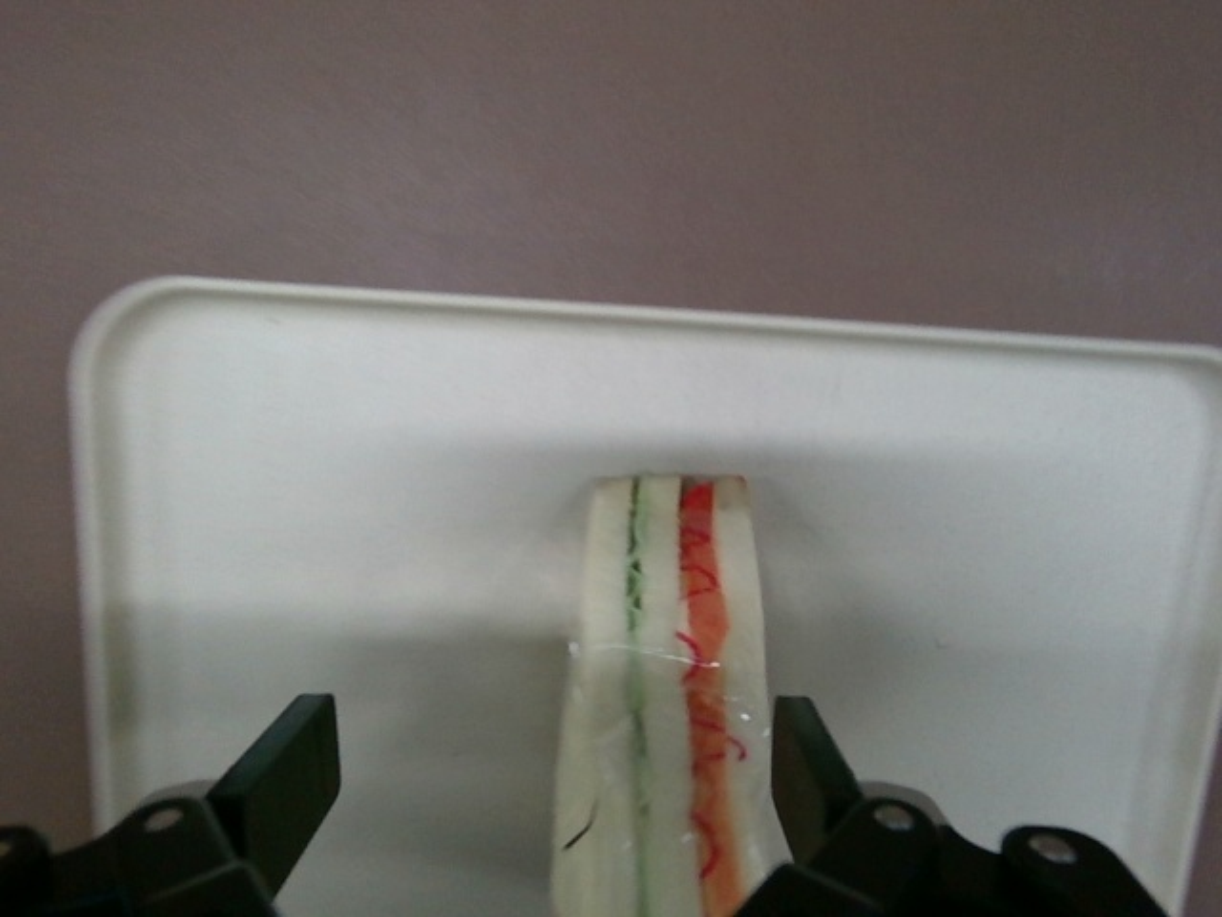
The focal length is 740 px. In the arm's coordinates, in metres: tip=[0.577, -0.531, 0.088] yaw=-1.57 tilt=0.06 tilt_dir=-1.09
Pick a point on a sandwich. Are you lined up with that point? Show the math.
Sandwich: at (669, 669)
Where the gripper would land: (562, 655)
Offset right in the picture: about 0.026 m
Offset up in the picture: about 0.001 m
Picture right, in the arm's axes = (cos(yaw), sin(yaw)) = (cos(-1.57), sin(-1.57)) = (0.001, -1.000)
Picture up, in the arm's axes = (-sin(yaw), cos(yaw)) = (1.000, 0.001)
Move = offset right * picture right + offset up * picture up = 0.026 * (0.001, -1.000) + 0.001 * (1.000, 0.001) = (0.001, -0.026) m
Target = tip + move = (0.577, -0.531) + (0.001, -0.026) = (0.578, -0.557) m
Length of the move = sqrt(0.001^2 + (-0.026)^2) = 0.026 m
Lined up (within 0.02 m)? 0.026 >= 0.02, so no
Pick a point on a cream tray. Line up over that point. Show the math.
Cream tray: at (289, 480)
Where the gripper would land: (562, 655)
Offset right in the picture: about -0.086 m
Offset up in the picture: about 0.039 m
Picture right, in the arm's axes = (cos(yaw), sin(yaw)) = (cos(-1.57), sin(-1.57)) = (0.001, -1.000)
Picture up, in the arm's axes = (-sin(yaw), cos(yaw)) = (1.000, 0.001)
Move = offset right * picture right + offset up * picture up = -0.086 * (0.001, -1.000) + 0.039 * (1.000, 0.001) = (0.039, 0.086) m
Target = tip + move = (0.577, -0.531) + (0.039, 0.086) = (0.616, -0.445) m
Length of the move = sqrt(0.039^2 + 0.086^2) = 0.094 m
Lined up before moving (within 0.02 m)? 0.094 >= 0.02, so no
